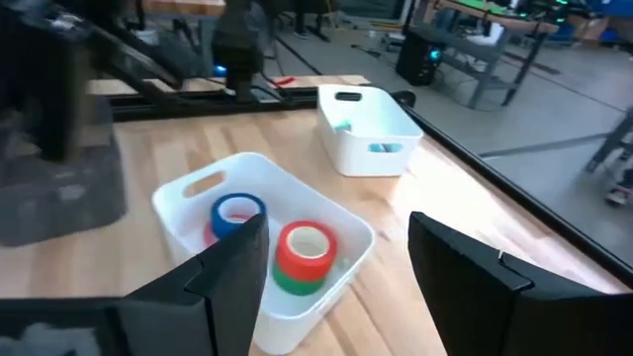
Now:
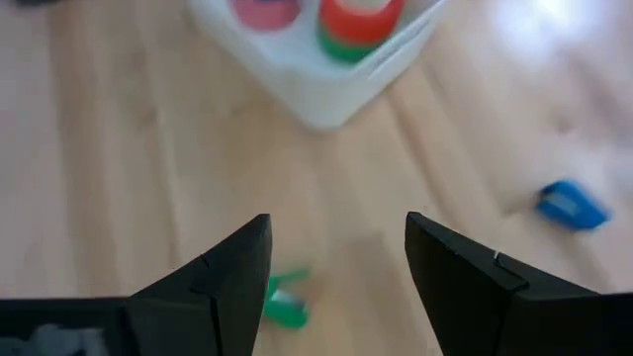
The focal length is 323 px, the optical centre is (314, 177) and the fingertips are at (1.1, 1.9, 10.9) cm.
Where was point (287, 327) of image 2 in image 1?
out of view
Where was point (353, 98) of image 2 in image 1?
[303, 327]
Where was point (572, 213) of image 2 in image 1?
out of view
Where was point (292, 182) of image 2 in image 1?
out of view
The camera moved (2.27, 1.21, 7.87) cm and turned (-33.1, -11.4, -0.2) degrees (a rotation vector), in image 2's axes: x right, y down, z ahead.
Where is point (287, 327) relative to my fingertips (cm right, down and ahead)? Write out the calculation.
Match in image 1: out of view, so can't triangulate
Depth ≈ 19.7 cm
Right of the camera = (x − centre x) × depth / focal length = (287 − 314) × 19.7 / 323 = -1.6 cm
Down from the camera = (y − centre y) × depth / focal length = (327 − 177) × 19.7 / 323 = 9.1 cm
From the fingertips = (right, down, depth) − fingertips = (-1.6, 9.1, 19.7) − (1.1, 1.9, 10.9) = (-2.7, 7.2, 8.8) cm
Between the fingers? no
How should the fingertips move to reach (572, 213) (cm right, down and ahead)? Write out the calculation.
Match in image 1: out of view, so can't triangulate
Depth ≈ 21.0 cm
Right of the camera ≈ 17.0 cm
Down from the camera ≈ 2.4 cm
From the fingertips = (right, down, depth) − fingertips = (17.0, 2.4, 21.0) − (1.1, 1.9, 10.9) = (15.9, 0.5, 10.1) cm
Between the fingers? no
